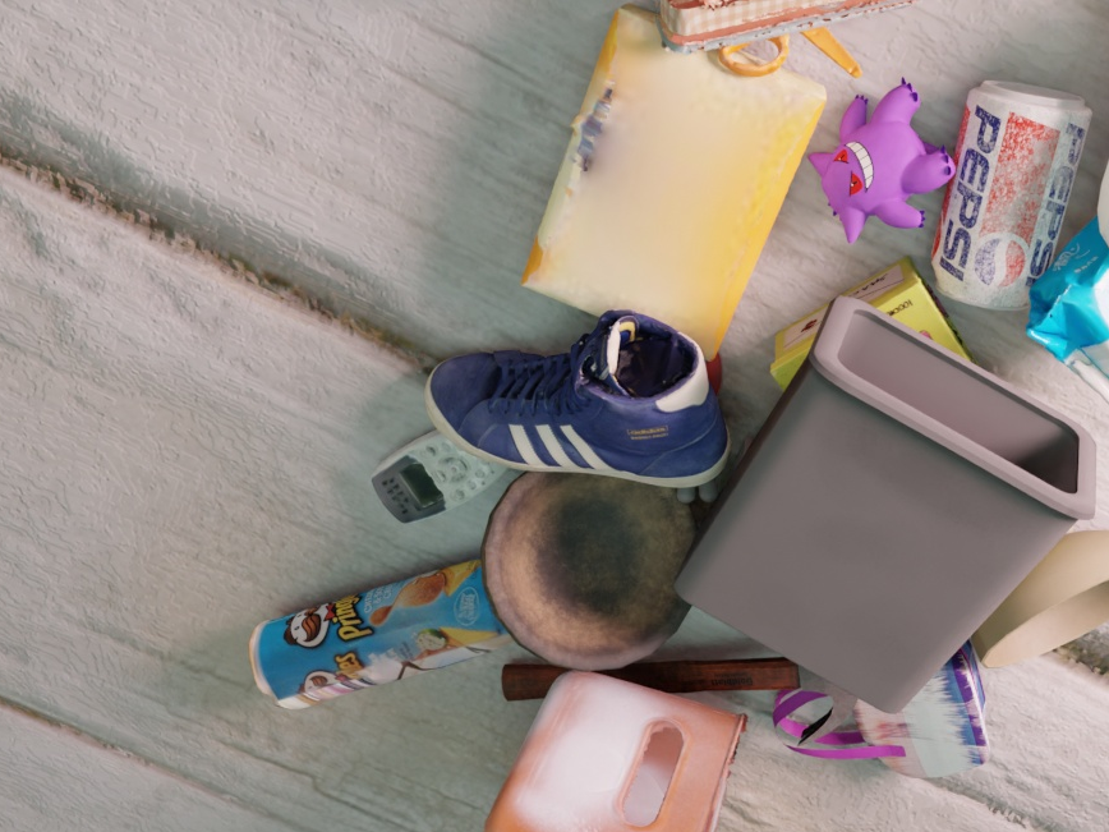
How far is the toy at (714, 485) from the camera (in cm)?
86.2
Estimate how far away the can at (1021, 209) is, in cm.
76.9
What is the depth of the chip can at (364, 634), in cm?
94.4
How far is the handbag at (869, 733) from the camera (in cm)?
95.2
